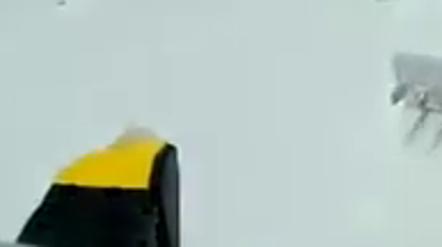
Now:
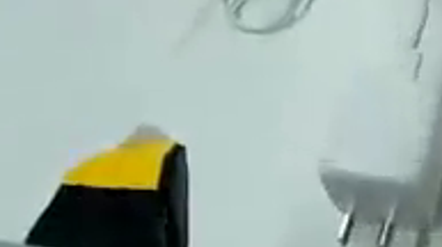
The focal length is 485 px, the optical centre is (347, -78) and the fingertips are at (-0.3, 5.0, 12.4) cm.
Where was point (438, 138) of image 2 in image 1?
out of view
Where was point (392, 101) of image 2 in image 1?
out of view
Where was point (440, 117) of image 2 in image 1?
out of view
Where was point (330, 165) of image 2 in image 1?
[397, 51]
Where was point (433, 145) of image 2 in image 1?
out of view
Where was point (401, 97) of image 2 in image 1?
out of view
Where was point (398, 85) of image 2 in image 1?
out of view
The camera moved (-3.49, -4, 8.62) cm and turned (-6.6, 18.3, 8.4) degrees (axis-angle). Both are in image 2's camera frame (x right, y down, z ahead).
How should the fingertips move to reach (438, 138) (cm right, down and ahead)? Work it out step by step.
Same point in image 1: out of view, so can't triangulate
Estimated depth ≈ 13.7 cm
Right of the camera ≈ 2.8 cm
Down from the camera ≈ 6.7 cm
From the fingertips = (right, down, depth) - fingertips = (2.8, 6.7, 13.7) - (-0.3, 5.0, 12.4) = (3.1, 1.7, 1.3) cm
Between the fingers? maybe
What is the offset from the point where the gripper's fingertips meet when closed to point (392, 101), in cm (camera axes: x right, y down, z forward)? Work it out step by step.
Same point in image 1: out of view, so can't triangulate
Estimated depth ≈ 14.6 cm
Right of the camera ≈ 1.4 cm
Down from the camera ≈ 5.7 cm
From the fingertips = (right, down, depth) - fingertips = (1.4, 5.7, 14.6) - (-0.3, 5.0, 12.4) = (1.7, 0.7, 2.2) cm
Between the fingers? no
